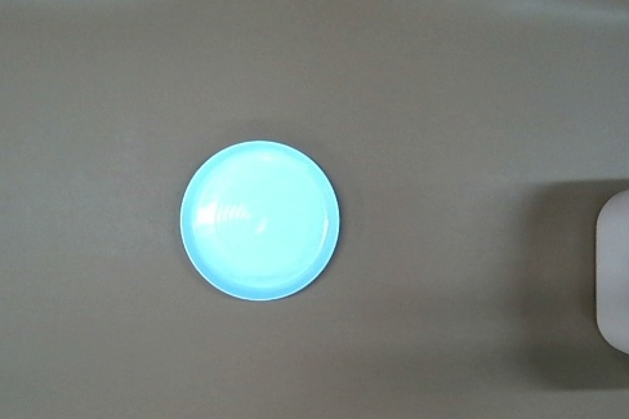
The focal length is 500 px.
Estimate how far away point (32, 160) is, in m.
0.594
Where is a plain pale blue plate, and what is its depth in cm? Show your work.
Position in the image: (259, 222)
Edges: (203, 164), (316, 278)
Size in pixels = sqrt((316 - 203)**2 + (278 - 164)**2) = 161 px
True size ~ 18.8 cm
Depth = focal length * true size / size in pixels = 500 * 18.8 / 161 = 58.4 cm
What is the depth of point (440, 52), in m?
0.597
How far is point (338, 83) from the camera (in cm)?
59.7
